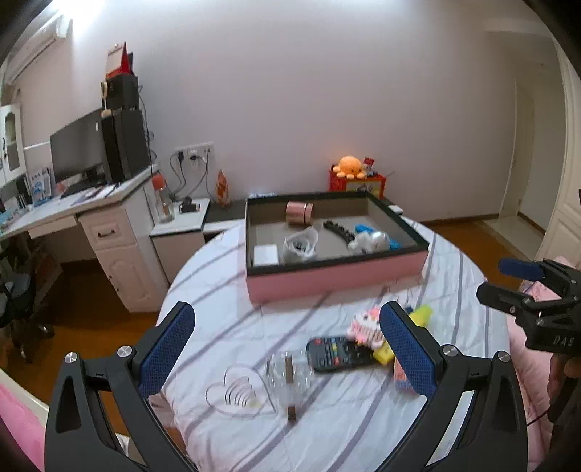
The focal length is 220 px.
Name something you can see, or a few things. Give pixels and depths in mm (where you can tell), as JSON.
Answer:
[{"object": "white rounded gadget", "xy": [370, 241], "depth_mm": 326}, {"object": "white charger block", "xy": [266, 255], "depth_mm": 345}, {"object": "white desk", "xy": [109, 232], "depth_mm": 805}, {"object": "monitor", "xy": [76, 145]}, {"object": "clear heart-shaped stand", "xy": [289, 376]}, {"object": "black remote control", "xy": [336, 354], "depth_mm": 213}]

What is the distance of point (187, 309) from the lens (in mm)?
98

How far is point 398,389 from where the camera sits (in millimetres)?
172

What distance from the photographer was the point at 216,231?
1.111 metres

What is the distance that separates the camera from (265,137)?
1.253 meters

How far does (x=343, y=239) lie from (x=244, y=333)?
0.259 metres

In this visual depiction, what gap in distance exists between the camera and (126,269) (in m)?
0.931

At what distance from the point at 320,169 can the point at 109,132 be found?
50.52 inches

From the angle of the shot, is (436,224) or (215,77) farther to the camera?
(436,224)

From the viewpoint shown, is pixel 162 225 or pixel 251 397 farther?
pixel 162 225

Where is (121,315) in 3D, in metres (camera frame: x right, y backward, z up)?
(-1.016, -1.055, -0.476)

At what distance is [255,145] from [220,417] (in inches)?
52.73

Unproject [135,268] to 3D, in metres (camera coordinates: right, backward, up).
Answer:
(-0.754, -0.943, -0.151)

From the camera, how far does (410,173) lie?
154.7 cm

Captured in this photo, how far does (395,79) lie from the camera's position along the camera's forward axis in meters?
1.134

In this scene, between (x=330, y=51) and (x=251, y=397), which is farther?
(x=330, y=51)

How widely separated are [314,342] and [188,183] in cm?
132.9

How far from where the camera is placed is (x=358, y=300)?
0.958 ft
